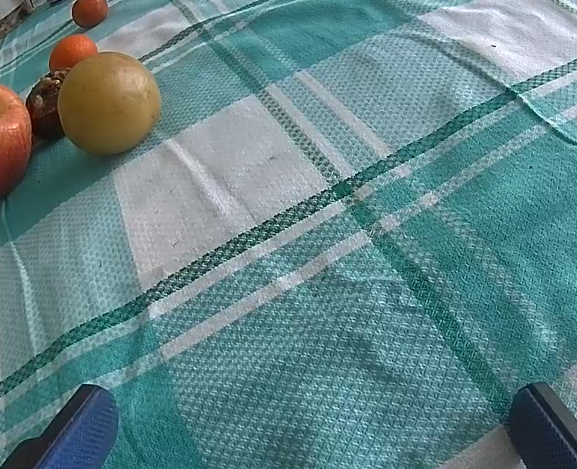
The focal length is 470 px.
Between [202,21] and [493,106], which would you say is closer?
[493,106]

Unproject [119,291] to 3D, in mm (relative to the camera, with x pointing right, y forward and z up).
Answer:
(-62, 161, -20)

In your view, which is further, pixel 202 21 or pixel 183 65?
pixel 202 21

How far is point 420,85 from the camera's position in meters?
0.19

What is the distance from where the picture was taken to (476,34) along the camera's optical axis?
199 millimetres

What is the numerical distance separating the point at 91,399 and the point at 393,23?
0.716 feet

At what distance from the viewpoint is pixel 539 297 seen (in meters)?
0.12

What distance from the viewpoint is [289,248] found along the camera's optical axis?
0.503ft

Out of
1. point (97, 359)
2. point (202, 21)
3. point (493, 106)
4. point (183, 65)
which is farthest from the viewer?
point (202, 21)

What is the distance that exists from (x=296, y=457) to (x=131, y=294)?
0.273 feet

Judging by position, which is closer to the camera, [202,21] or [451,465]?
[451,465]

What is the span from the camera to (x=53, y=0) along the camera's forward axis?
446mm

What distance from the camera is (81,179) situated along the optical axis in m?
0.21

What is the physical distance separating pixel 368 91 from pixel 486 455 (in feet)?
0.49

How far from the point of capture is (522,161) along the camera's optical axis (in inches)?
5.80

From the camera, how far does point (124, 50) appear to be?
28.4 centimetres

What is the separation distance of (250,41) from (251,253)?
0.473 feet

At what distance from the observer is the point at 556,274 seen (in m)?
0.12

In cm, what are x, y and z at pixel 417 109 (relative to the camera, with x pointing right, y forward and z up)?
(5.1, 17.7, 5.0)

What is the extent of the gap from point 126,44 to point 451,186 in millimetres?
247

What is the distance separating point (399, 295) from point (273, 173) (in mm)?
72

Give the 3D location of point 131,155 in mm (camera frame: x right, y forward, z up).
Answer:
(-74, 209, 38)

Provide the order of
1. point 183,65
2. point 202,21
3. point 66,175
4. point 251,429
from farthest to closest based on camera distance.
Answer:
point 202,21
point 183,65
point 66,175
point 251,429
